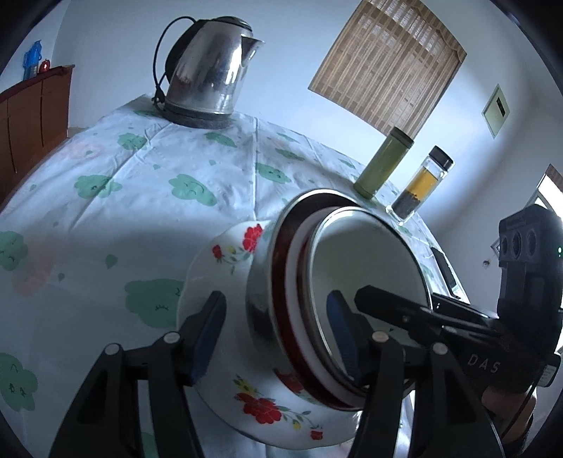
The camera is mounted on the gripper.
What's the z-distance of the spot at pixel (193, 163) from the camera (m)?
approx. 0.274 m

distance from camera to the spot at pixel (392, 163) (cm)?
approx. 41.5 cm

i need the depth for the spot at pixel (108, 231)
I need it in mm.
approx. 151 mm

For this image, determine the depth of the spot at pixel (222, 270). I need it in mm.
approx. 140 mm

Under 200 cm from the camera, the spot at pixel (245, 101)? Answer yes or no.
yes

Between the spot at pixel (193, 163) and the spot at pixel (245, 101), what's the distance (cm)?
approx. 147.9 cm

